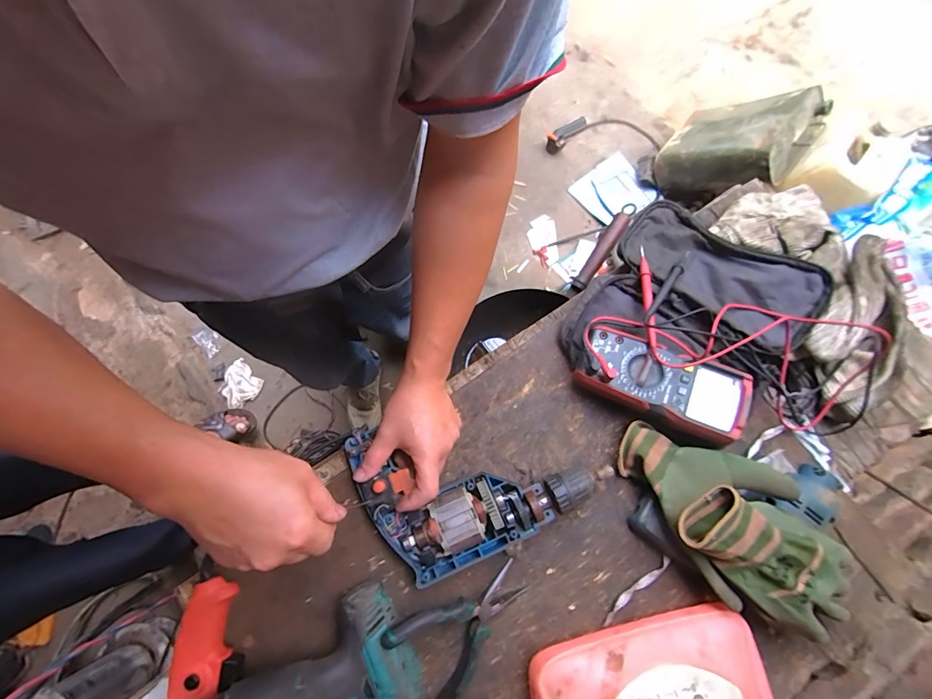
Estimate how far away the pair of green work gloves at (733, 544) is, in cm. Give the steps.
Opposite edges: (647, 424), (822, 642)
Real size ≈ 28.4 cm
Apparent size = √((822 − 647)² + (642 − 424)²) = 280 px
Focal length ≈ 400 px
Distance = focal length × real size / apparent size = 400 × 28.4 / 280 = 40.6 cm
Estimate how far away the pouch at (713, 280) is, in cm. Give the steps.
Opposite edges: (578, 316), (820, 316)
Real size ≈ 29.2 cm
Apparent size = 820 − 578 = 242 px
Distance = focal length × real size / apparent size = 400 × 29.2 / 242 = 48.3 cm
